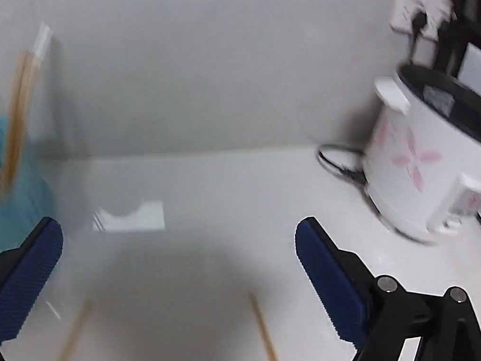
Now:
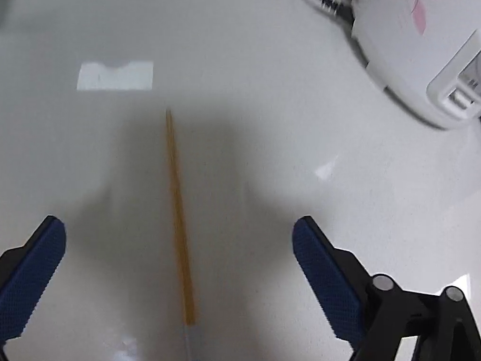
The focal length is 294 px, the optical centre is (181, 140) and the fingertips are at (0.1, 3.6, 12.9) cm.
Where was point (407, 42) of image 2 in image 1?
[410, 198]
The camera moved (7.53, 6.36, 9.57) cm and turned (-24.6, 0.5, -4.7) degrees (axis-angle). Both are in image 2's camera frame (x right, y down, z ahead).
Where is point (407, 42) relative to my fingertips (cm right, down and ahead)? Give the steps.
In image 1: (410, 198)
Lens distortion: too large to triangulate
Depth by eye ~ 20.9 cm
Right of the camera ~ 21.8 cm
Down from the camera ~ -9.4 cm
From the fingertips = (right, down, depth) - fingertips = (21.8, -9.4, 20.9) - (0.1, 3.6, 12.9) = (21.7, -13.0, 8.0) cm
Between the fingers? no
